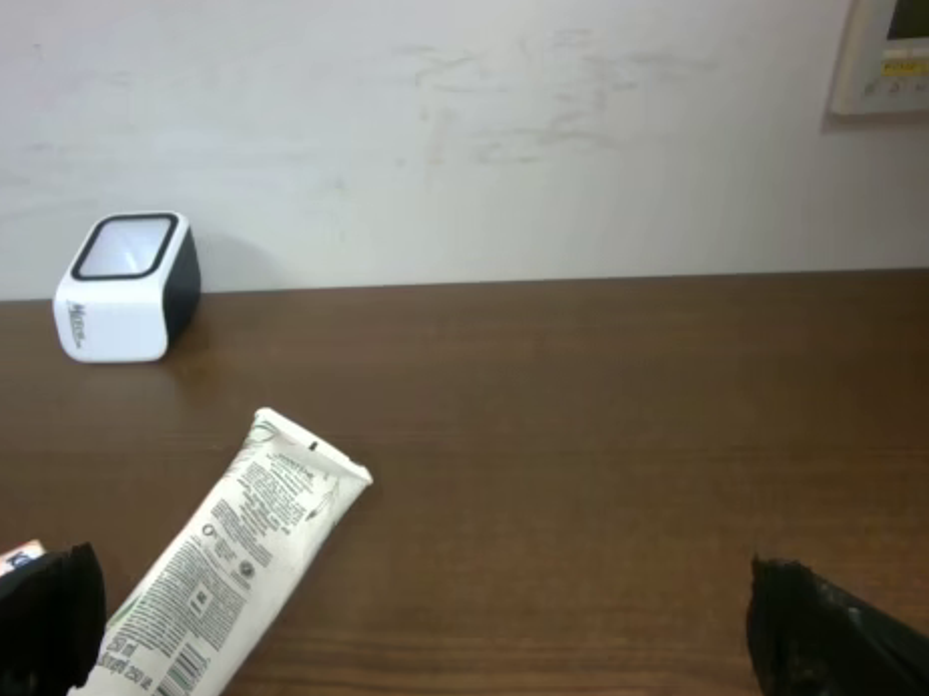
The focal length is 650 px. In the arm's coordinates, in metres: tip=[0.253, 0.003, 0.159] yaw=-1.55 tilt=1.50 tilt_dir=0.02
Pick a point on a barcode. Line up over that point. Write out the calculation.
Barcode: at (181, 678)
Where the gripper would land: below the image
Error right in the image ≈ -0.095 m
Error up in the image ≈ 0.085 m
Image right, in the arm's axes = (cos(yaw), sin(yaw)) = (cos(-1.55), sin(-1.55)) = (0.021, -1.000)
Image up, in the arm's axes = (-sin(yaw), cos(yaw)) = (1.000, 0.021)
Move = error right × image right + error up × image up = -0.095 × (0.021, -1.000) + 0.085 × (1.000, 0.021) = (0.083, 0.097) m
Target = tip + move = (0.253, 0.003) + (0.083, 0.097) = (0.336, 0.100) m
Distance to move = √(0.083² + 0.097²) = 0.128 m
Lined up to begin with (within 0.02 m)? 0.128 ≥ 0.02, so no
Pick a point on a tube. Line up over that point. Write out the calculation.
Tube: at (199, 610)
Where the gripper would land: below the image
Error right in the image ≈ -0.094 m
Error up in the image ≈ 0.110 m
Image right, in the arm's axes = (cos(yaw), sin(yaw)) = (cos(-1.55), sin(-1.55)) = (0.021, -1.000)
Image up, in the arm's axes = (-sin(yaw), cos(yaw)) = (1.000, 0.021)
Move = error right × image right + error up × image up = -0.094 × (0.021, -1.000) + 0.110 × (1.000, 0.021) = (0.108, 0.096) m
Target = tip + move = (0.253, 0.003) + (0.108, 0.096) = (0.361, 0.099) m
Distance to move = √(0.108² + 0.096²) = 0.144 m
Lined up to begin with (within 0.02 m)? 0.144 ≥ 0.02, so no
